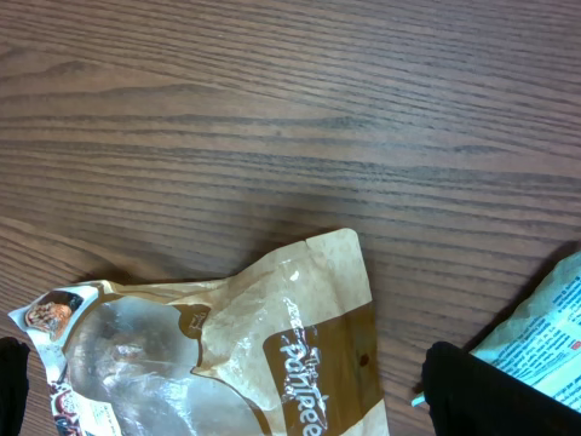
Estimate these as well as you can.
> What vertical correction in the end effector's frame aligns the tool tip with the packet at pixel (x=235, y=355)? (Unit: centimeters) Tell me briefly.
The gripper should go 9 cm down.
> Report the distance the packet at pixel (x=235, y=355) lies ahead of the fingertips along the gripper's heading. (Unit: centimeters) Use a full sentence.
Only counting the approach direction, the packet at pixel (x=235, y=355) is forward of the fingertip plane by 9 cm.
